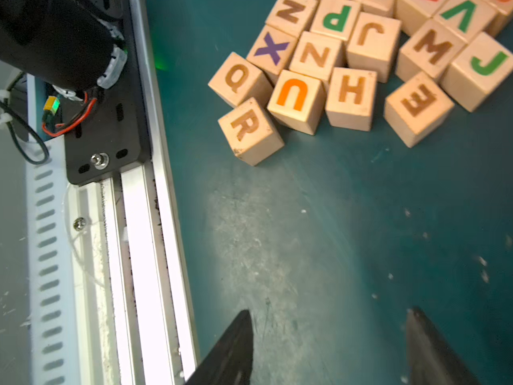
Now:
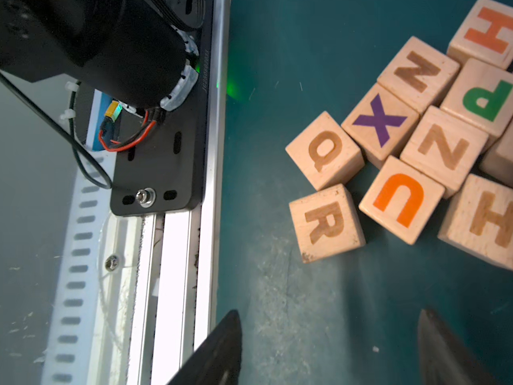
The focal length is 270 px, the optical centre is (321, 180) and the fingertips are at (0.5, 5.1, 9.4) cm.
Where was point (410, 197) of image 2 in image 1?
[299, 91]
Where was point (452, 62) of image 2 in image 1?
[312, 0]
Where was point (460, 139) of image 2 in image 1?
[325, 47]
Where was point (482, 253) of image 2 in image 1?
[348, 112]
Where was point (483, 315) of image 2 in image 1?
[367, 164]
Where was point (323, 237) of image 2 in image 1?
[246, 134]
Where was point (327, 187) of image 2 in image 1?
[244, 101]
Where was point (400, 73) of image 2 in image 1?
[280, 14]
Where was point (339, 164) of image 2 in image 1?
[249, 84]
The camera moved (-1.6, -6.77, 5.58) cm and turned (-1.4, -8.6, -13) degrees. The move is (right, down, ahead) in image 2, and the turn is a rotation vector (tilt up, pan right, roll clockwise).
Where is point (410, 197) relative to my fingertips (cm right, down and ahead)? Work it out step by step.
Same point in image 1: (299, 91)
Lens distortion: small, but non-square pixels can throw off triangulation
Depth ≈ 12.9 cm
Right of the camera = (x - centre x) * depth / focal length = (410 - 321) * 12.9 / 270 = 4.3 cm
Down from the camera = (y - centre y) * depth / focal length = (197 - 180) * 12.9 / 270 = 0.8 cm
From the fingertips = (right, down, depth) - fingertips = (4.3, 0.8, 12.9) - (0.5, 5.1, 9.4) = (3.8, -4.3, 3.5) cm
Between the fingers? no
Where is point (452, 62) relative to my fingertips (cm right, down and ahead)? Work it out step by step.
Same point in image 1: (312, 0)
Lens distortion: small, but non-square pixels can throw off triangulation
Depth ≈ 13.8 cm
Right of the camera ≈ 6.7 cm
Down from the camera ≈ -5.6 cm
From the fingertips = (right, down, depth) - fingertips = (6.7, -5.6, 13.8) - (0.5, 5.1, 9.4) = (6.2, -10.7, 4.4) cm
Between the fingers? no
